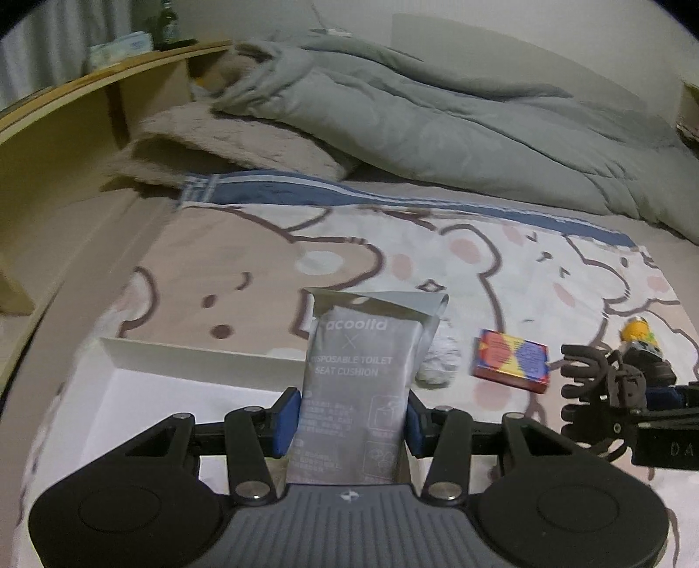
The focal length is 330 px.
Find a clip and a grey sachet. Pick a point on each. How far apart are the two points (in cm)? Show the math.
Clip: at (602, 406), depth ≈ 16.9 cm
Grey sachet: at (356, 380), depth ≈ 13.1 cm
Offset in the image plane ≈ 17.4 cm
Depth offset = 16.9 - 13.1 = 3.8 cm
Straight-line distance = sqrt(offset in the image plane^2 + depth offset^2) = sqrt(17.4^2 + 3.8^2) = 17.8 cm
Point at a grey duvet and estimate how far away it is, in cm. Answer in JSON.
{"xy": [437, 117], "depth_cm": 62.3}
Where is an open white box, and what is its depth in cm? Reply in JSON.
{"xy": [196, 360], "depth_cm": 28.5}
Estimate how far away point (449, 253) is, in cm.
46.0
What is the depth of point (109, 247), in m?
0.455
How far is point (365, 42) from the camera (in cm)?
64.0
